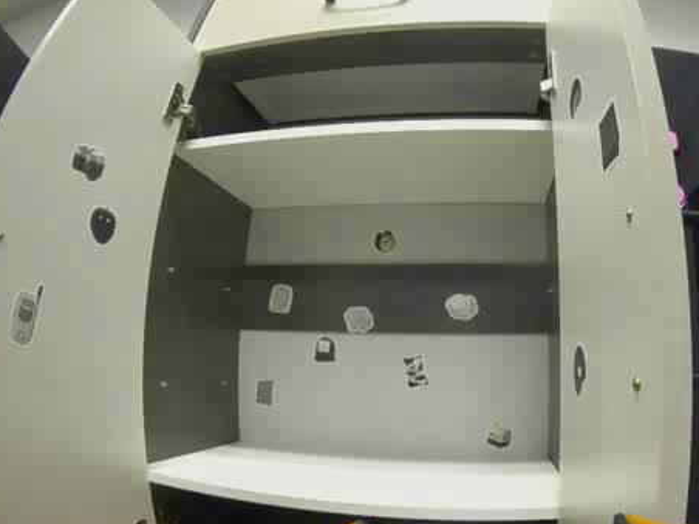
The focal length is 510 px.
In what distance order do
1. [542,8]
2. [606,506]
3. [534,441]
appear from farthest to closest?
1. [534,441]
2. [542,8]
3. [606,506]

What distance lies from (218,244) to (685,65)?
1.145 m

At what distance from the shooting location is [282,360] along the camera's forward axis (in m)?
0.805

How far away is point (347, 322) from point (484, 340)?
0.224 metres

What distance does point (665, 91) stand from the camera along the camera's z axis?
36.08 inches

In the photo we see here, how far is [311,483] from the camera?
531 millimetres

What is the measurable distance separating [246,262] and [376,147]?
0.368 m

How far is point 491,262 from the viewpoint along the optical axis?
0.760m

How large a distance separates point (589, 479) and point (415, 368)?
19.02 inches

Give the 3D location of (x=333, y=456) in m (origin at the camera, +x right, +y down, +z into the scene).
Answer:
(-0.038, 0.335, 0.708)

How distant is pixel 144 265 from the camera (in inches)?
22.12

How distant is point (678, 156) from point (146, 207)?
100.1cm

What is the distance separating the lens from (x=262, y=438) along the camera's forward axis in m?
0.781

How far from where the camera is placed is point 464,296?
75.9 cm

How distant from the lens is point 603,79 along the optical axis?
0.264 meters

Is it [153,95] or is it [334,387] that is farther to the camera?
[334,387]

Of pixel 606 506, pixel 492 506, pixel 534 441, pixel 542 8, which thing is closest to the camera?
pixel 606 506

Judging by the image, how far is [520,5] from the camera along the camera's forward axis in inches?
20.65

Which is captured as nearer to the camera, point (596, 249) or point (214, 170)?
point (596, 249)

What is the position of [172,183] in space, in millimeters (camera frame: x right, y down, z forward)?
(-242, -119, 627)

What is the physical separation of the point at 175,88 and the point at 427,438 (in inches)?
26.74

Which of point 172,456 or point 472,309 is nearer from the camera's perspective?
point 172,456

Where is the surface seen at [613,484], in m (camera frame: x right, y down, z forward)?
(0.140, 0.142, 0.219)
